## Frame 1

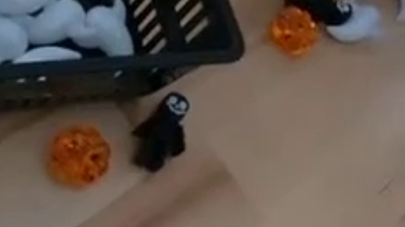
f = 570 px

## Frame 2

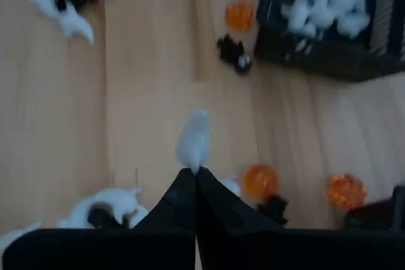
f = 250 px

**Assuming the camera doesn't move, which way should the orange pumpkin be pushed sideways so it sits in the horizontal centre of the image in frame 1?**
Right

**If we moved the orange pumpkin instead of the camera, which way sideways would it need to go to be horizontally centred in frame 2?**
Left

